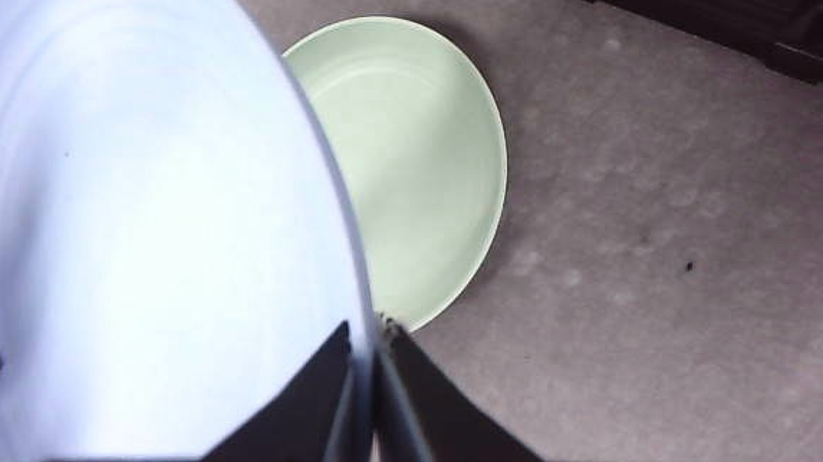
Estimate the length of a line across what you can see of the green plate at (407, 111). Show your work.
True span ≈ 17.4 cm
Edge pixels: (367, 18), (464, 285)
Span in pixels = sqrt((464 - 367)^2 + (285 - 18)^2) = 284 px
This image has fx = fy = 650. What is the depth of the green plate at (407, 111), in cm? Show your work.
Depth = focal length * true span / span in pixels = 650 * 17.4 / 284 = 39.8 cm
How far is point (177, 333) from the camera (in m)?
0.186
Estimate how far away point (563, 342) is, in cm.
34.6
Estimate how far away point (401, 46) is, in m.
0.395
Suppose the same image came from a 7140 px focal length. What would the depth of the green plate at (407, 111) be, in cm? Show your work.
Depth = focal length * true span / span in pixels = 7140 * 17.4 / 284 = 437.5 cm
